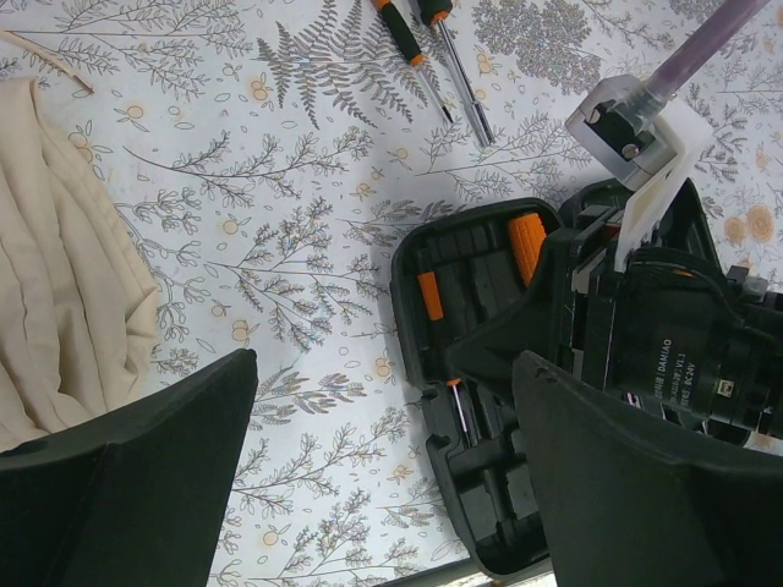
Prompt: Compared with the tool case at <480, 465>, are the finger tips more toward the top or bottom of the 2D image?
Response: Top.

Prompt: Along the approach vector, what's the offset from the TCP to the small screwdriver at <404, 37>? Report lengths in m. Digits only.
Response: 0.288

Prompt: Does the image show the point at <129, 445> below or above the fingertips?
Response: Below.

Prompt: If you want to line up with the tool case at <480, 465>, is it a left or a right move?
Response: right

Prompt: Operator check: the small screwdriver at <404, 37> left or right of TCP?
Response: right

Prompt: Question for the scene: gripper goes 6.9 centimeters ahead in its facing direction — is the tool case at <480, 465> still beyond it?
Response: No.

